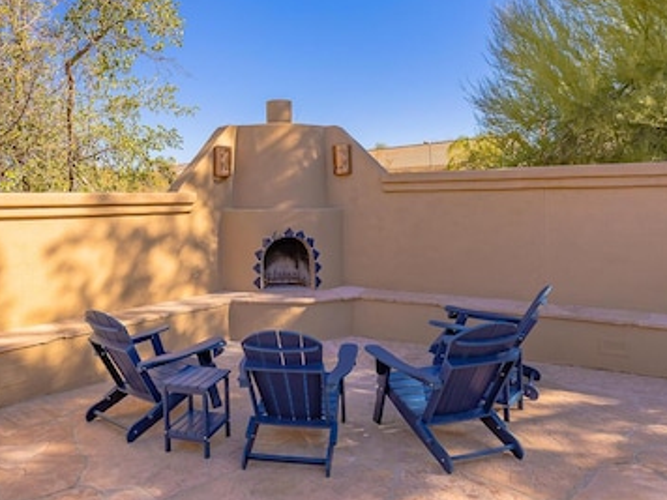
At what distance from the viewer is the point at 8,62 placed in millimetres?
9020

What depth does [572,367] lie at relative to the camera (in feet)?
23.3

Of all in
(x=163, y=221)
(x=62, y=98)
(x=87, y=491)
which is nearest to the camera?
(x=87, y=491)

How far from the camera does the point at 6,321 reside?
573 centimetres

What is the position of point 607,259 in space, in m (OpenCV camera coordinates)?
(3.67, 0.10, 7.46)

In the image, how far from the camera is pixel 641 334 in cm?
683

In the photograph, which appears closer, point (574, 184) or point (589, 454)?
point (589, 454)

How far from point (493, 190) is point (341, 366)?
4.40 metres

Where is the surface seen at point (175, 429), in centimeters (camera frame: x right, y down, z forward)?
(-144, 160, 448)

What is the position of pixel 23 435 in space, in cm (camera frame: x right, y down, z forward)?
(-296, 176, 458)

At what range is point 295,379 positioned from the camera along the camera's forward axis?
165 inches

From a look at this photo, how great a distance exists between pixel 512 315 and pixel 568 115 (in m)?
4.19

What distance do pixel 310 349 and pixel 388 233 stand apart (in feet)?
16.1

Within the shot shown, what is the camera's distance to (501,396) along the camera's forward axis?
5.31 meters

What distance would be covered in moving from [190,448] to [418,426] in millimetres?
2017

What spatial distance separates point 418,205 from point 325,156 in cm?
191

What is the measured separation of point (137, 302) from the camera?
24.0ft

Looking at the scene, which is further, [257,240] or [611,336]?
[257,240]

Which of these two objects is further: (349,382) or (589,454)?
(349,382)

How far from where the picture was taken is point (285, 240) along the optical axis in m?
9.03

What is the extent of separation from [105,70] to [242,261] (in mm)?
6263

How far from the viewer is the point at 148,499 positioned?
369cm

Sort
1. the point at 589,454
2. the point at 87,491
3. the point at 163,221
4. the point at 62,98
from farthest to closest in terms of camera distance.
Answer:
1. the point at 62,98
2. the point at 163,221
3. the point at 589,454
4. the point at 87,491
